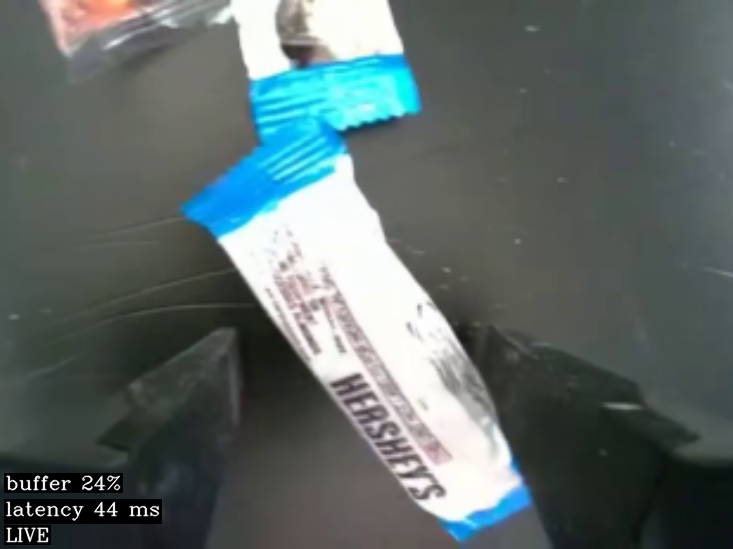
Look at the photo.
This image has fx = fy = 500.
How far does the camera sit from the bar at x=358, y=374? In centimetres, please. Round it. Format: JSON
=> {"estimate_cm": 10}
